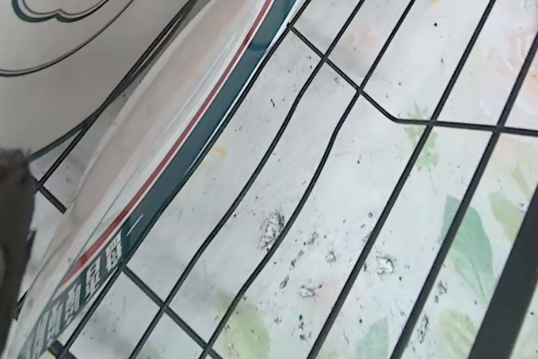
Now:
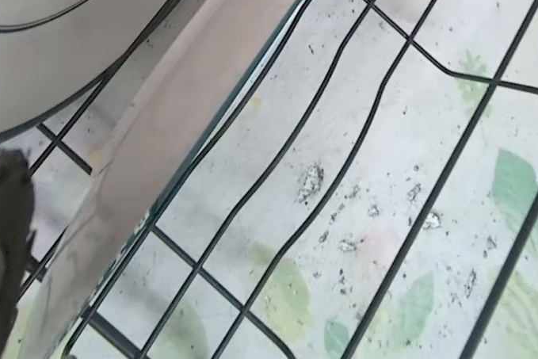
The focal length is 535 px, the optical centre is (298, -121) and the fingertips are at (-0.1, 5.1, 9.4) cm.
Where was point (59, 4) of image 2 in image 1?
[51, 54]
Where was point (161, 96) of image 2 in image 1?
[128, 121]
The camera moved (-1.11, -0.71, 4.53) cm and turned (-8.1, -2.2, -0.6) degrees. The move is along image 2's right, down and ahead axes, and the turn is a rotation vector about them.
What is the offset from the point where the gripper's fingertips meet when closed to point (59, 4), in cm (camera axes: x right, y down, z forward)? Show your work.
Same point in image 1: (51, 54)
Lens distortion: small, but non-square pixels can throw off triangulation
Depth ~ 19.7 cm
Right of the camera ~ -8.8 cm
Down from the camera ~ 4.3 cm
Offset = (right, down, depth) - fingertips = (-8.8, 4.3, 19.7) - (-0.1, 5.1, 9.4) = (-8.7, -0.8, 10.3) cm
Between the fingers? no
